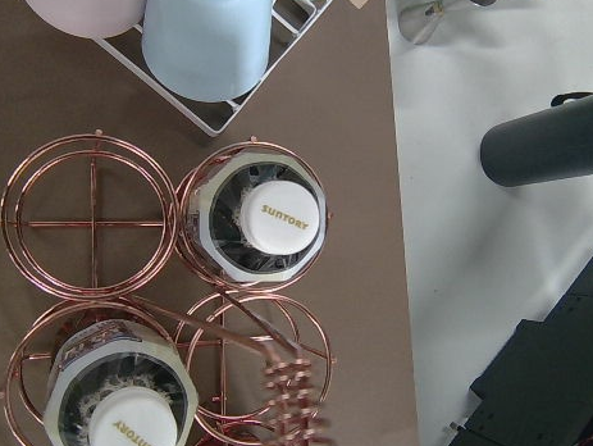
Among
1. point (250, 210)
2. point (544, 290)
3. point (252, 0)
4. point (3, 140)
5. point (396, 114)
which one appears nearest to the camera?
point (250, 210)

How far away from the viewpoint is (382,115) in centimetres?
49.6

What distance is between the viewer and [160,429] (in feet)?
0.739

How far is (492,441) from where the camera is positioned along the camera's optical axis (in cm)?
53.9

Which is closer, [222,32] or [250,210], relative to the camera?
[250,210]

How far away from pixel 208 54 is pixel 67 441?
0.660ft

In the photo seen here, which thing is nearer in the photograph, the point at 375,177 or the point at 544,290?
the point at 375,177

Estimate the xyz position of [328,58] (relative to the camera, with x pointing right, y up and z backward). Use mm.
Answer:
(26, 133, -484)

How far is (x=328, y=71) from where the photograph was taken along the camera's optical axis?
1.587 feet

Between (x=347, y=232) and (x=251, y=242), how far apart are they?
0.808 ft

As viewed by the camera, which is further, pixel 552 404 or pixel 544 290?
pixel 544 290

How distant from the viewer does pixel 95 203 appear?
0.422 meters

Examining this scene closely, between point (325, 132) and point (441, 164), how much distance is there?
200 millimetres

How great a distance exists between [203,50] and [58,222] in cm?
17.2

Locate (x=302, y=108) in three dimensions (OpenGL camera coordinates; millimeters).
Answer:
(5, 91, -475)

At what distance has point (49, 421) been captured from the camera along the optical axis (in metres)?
0.249

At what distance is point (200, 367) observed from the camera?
0.441 metres

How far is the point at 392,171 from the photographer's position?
0.496 m

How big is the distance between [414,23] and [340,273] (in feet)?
0.945

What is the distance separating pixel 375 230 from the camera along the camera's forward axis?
0.489m

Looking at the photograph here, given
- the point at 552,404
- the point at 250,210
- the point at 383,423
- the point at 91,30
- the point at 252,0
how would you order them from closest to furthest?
the point at 250,210 < the point at 252,0 < the point at 91,30 < the point at 383,423 < the point at 552,404

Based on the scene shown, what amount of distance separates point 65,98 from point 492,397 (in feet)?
1.537

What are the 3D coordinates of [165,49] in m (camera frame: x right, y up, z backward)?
(-0.071, 0.095, -0.330)
